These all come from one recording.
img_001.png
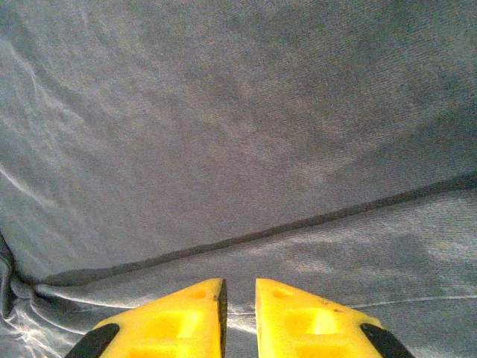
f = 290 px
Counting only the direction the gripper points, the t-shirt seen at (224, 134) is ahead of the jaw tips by 78mm.
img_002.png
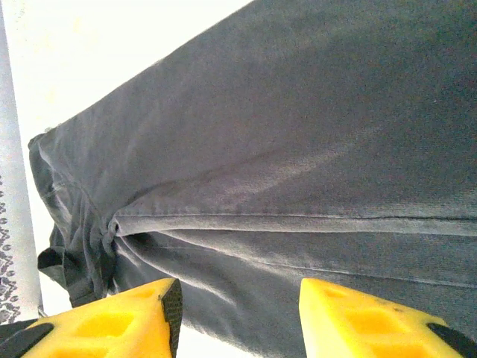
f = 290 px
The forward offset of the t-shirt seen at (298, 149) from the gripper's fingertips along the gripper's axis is 98mm.
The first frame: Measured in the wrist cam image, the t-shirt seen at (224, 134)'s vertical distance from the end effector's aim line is 29mm up.
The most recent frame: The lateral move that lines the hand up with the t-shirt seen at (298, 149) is 36mm right.
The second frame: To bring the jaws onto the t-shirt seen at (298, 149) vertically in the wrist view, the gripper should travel 13mm up.
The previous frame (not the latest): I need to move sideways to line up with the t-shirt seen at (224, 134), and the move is 7mm left.
